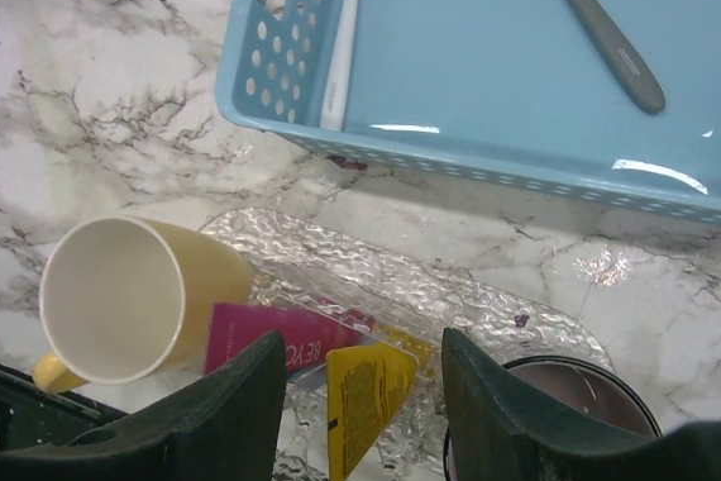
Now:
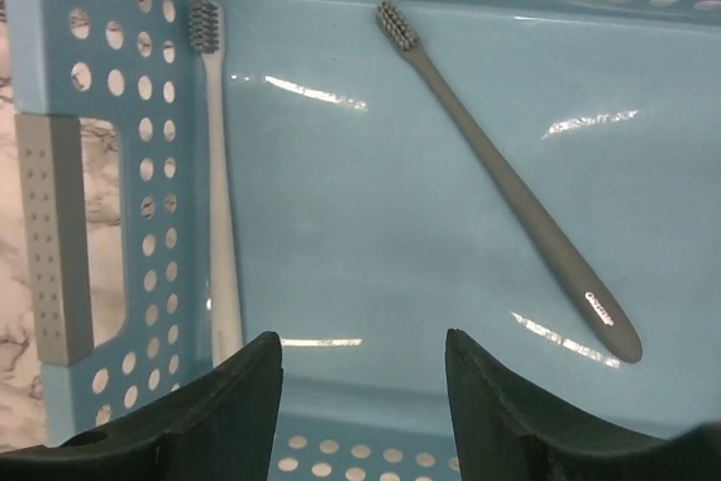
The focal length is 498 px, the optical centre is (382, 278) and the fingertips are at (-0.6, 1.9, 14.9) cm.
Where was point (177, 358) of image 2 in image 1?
[299, 90]
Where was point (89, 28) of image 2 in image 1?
out of view
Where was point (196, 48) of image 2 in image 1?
out of view
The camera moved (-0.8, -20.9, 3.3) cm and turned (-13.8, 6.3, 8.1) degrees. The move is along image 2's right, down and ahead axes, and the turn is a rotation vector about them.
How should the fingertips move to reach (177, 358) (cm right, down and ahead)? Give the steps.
Match in image 1: (299, 90)
Lens distortion: small
Corrected for the turn = (299, 90) rotated by (13.8, -6.3, -8.1) degrees = (186, -51)
Shift in y = -51 - 358 = -409 px
Pixels from centre = -51 - 278 = -329 px
Depth = (focal length · move down - pixels from centre · move ahead) / shift = (498 · (-20.9) - (-329) · 3.3) / (-409) = (-10408.2 - (-1085.7)) / (-409) = -9322.5 / (-409) = 22.8 cm
Right of the camera = (x - centre x) · depth / focal length = (177 - 382) · 22.8 / 498 = -9.4 cm
Down from the camera = (y - centre y) · depth / focal length = (358 - 278) · 22.8 / 498 = 3.7 cm
Offset = (right, down, depth) - fingertips = (-9.4, 3.7, 22.8) - (-0.6, 1.9, 14.9) = (-8.8, 1.8, 7.9) cm
Would the fingertips close on that exact spot? no
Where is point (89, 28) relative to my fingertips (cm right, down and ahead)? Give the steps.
Match in image 1: out of view, so can't triangulate
Depth by eye ≈ 15.0 cm
Right of the camera ≈ -9.0 cm
Down from the camera ≈ -7.7 cm
Offset = (right, down, depth) - fingertips = (-9.0, -7.7, 15.0) - (-0.6, 1.9, 14.9) = (-8.4, -9.6, 0.1) cm
Would the fingertips close on that exact spot? no
